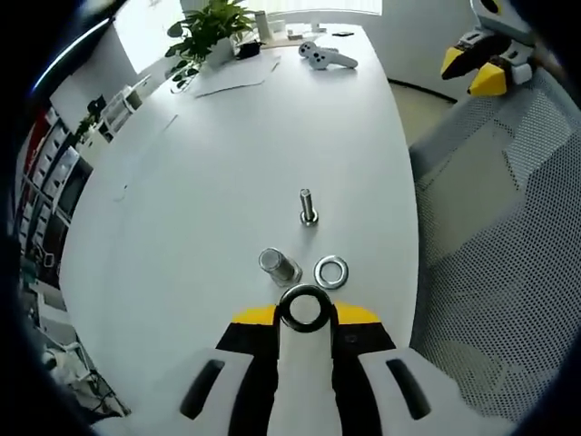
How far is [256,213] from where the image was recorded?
23.9 cm

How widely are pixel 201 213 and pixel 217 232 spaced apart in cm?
4.8

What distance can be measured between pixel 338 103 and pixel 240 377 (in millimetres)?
407

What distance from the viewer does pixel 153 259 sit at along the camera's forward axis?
0.229 m

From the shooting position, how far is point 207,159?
0.297 metres

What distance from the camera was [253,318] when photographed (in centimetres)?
8.4

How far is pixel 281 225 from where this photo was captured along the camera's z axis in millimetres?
228

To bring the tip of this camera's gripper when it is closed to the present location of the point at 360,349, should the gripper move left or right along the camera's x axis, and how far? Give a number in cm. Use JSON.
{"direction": "right", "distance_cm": 2.5}

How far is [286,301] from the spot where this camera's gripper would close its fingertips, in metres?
0.012

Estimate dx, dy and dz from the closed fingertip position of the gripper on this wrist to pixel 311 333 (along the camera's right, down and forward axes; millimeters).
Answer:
(12, 67, 50)

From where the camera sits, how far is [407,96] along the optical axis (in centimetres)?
150.2

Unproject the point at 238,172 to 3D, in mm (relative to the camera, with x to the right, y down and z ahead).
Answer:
(-97, -73, 273)

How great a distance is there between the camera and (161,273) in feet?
0.717

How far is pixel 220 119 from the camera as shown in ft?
1.146

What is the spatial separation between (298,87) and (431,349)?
533 mm

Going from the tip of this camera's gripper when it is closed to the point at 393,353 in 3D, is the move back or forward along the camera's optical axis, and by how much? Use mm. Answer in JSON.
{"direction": "back", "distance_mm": 71}

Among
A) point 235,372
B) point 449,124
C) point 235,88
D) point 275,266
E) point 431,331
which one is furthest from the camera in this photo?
point 235,88

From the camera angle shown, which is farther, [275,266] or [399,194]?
[399,194]

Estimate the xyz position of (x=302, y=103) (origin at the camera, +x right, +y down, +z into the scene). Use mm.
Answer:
(1, -235, 334)

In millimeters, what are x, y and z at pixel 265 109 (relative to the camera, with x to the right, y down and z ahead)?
(-75, -225, 339)

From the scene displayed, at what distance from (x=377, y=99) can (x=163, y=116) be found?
62.8 centimetres

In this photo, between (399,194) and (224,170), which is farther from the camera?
(224,170)

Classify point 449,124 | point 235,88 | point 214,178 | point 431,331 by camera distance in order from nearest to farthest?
point 431,331 < point 449,124 < point 214,178 < point 235,88

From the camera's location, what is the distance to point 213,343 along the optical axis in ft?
0.576

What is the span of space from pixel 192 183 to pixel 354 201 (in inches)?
10.05

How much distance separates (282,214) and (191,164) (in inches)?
8.40

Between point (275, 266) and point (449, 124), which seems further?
point (449, 124)
